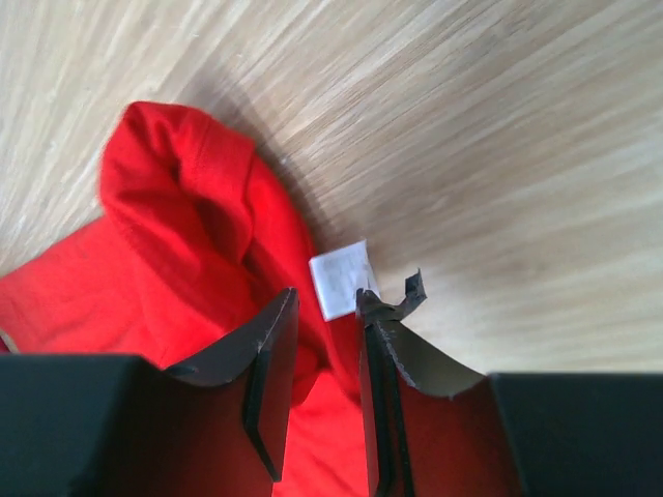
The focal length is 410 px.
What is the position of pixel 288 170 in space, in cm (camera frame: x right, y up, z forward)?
(-1.9, 3.4, 17.6)

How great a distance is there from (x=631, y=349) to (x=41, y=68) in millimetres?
343

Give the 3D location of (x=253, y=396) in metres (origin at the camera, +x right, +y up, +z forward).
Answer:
(-0.013, -0.025, 0.068)

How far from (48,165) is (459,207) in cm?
30.9

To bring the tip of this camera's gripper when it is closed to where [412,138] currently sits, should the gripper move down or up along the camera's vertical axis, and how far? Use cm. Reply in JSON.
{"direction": "up", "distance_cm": 5.6}

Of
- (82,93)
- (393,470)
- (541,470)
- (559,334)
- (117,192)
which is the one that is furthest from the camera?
(82,93)

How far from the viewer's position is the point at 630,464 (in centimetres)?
2.9

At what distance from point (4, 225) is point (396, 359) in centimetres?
47.5

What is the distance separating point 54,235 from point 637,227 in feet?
1.315

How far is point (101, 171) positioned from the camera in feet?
0.530

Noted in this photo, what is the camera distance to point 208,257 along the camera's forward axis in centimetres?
18.0

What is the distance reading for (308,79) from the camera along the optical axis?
154 mm

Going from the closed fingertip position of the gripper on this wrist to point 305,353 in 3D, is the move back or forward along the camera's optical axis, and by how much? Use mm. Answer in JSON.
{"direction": "forward", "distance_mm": 45}

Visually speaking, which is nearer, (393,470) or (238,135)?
(393,470)

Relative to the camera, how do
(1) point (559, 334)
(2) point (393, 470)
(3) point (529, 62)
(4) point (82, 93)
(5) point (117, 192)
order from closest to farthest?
(2) point (393, 470)
(3) point (529, 62)
(1) point (559, 334)
(5) point (117, 192)
(4) point (82, 93)

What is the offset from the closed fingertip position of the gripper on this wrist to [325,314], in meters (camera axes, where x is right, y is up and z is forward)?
(0.000, -0.009, 0.013)

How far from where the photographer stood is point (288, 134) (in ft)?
0.555

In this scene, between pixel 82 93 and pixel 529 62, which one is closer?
pixel 529 62

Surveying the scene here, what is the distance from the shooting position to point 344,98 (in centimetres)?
14.9

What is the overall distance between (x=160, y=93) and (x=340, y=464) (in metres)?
0.221

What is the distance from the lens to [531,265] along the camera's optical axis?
0.134 m

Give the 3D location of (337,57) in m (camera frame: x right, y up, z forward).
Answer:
(0.001, 0.068, 0.145)

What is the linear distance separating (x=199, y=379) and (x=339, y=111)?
0.377 feet

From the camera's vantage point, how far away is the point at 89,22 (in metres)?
0.214

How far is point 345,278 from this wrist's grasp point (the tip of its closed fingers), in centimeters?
1.6

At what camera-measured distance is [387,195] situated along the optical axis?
0.154 m

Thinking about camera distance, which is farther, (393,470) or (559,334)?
(559,334)
